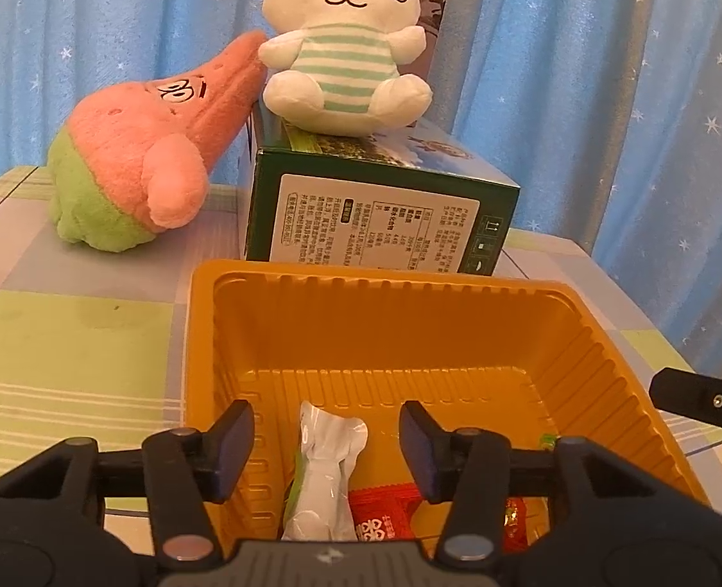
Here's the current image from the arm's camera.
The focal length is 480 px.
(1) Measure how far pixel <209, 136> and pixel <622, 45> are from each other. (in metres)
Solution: 0.538 m
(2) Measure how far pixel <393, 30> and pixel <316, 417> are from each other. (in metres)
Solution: 0.272 m
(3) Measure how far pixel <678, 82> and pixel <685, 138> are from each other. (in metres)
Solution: 0.097 m
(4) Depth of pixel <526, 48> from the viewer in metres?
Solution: 0.616 m
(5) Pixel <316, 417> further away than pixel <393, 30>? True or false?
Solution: False
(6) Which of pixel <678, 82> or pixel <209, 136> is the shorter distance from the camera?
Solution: Pixel <209, 136>
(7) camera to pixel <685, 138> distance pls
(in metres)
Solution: 0.625 m
